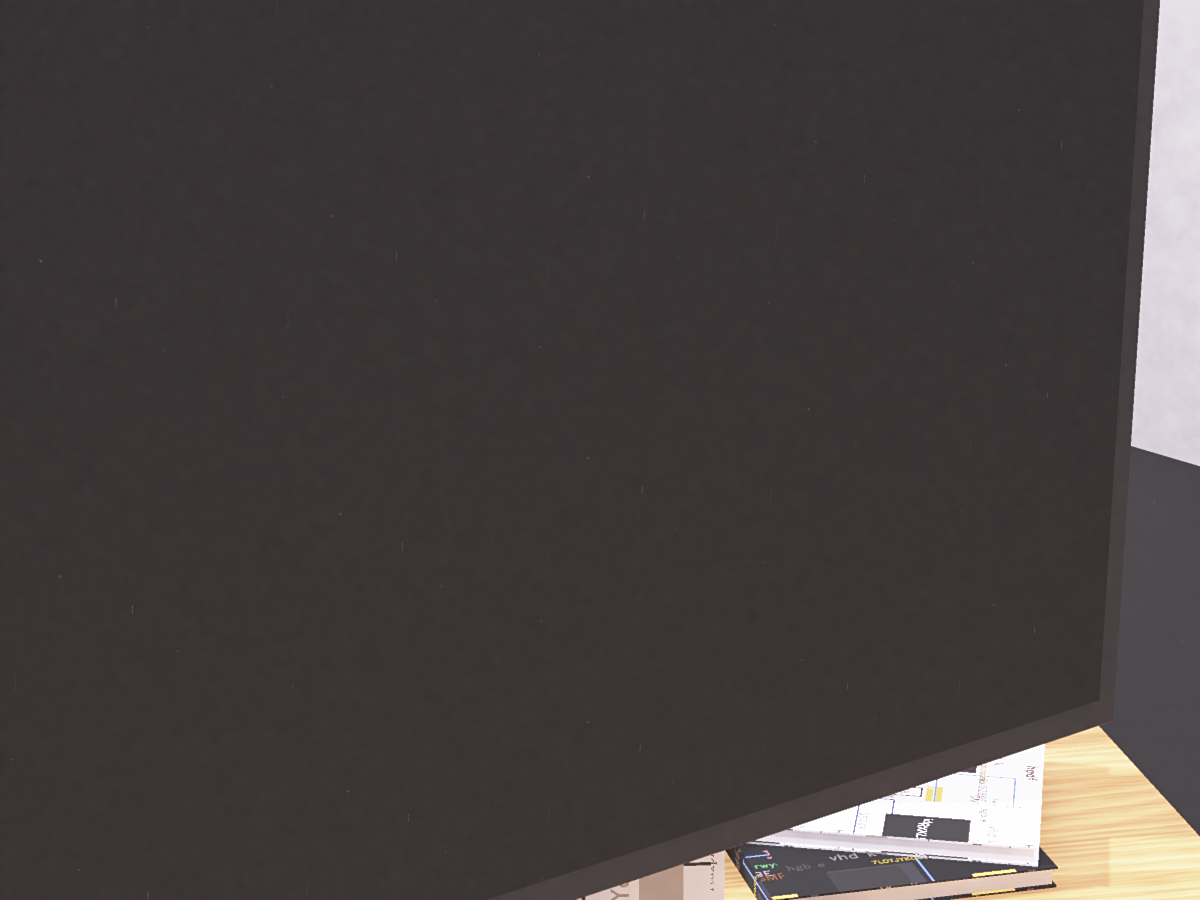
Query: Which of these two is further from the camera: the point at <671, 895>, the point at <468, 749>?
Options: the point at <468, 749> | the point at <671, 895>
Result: the point at <671, 895>
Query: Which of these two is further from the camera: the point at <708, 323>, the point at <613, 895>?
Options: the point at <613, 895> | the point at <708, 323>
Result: the point at <613, 895>
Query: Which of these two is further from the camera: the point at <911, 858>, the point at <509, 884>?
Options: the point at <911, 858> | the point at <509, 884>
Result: the point at <911, 858>
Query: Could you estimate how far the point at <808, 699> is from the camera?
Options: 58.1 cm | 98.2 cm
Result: 98.2 cm
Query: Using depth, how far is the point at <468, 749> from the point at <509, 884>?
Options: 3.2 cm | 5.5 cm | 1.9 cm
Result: 5.5 cm
